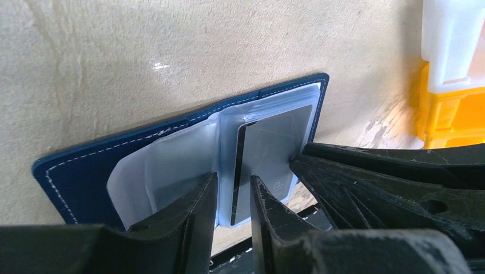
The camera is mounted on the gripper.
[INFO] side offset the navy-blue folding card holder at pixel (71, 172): left: 0.061 m
